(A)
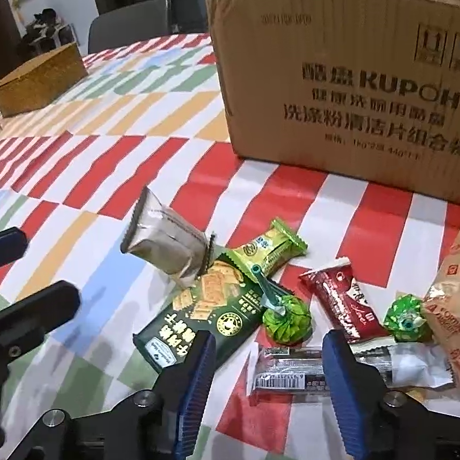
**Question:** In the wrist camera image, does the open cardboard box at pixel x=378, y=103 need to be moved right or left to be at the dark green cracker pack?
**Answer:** Left

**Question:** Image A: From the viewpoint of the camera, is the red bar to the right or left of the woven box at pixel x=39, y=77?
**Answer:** Right

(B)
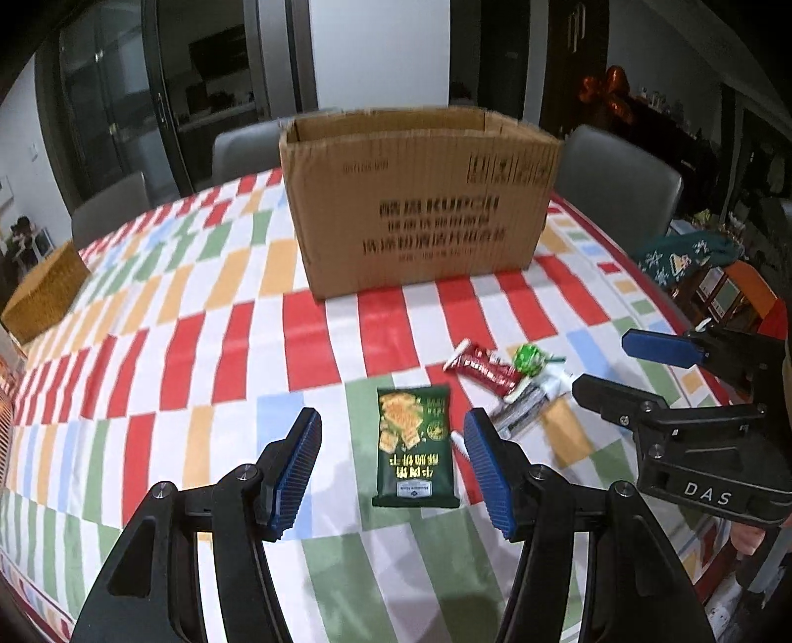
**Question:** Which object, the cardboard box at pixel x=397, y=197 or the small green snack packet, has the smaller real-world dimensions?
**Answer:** The small green snack packet

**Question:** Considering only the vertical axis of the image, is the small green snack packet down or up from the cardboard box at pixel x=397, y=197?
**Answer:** Down

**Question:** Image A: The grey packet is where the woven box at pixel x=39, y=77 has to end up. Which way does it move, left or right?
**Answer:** Right

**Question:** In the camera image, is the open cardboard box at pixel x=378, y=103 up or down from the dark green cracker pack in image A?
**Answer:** Up

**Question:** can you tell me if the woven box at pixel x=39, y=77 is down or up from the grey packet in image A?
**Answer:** Up

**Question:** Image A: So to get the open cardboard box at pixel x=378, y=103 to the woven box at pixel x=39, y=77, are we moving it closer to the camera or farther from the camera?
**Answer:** Farther

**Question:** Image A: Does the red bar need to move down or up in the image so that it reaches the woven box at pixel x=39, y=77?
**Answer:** Up

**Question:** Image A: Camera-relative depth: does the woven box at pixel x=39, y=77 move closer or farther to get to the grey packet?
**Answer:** Closer

